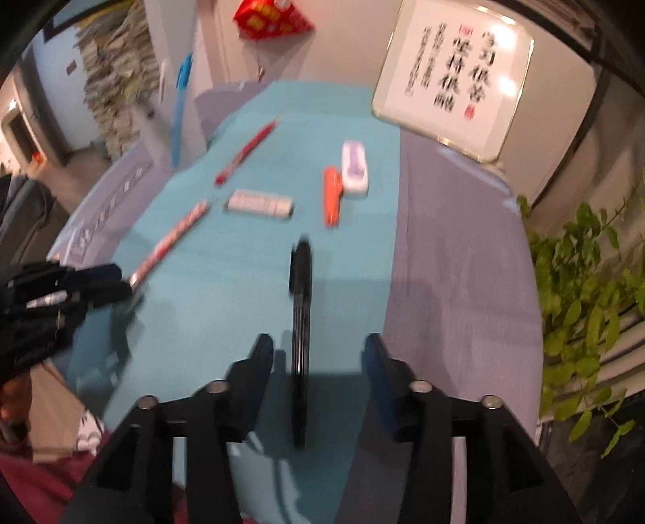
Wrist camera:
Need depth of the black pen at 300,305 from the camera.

6.2 in

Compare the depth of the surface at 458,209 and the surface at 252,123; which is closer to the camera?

the surface at 458,209

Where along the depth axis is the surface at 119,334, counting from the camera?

5.7 in

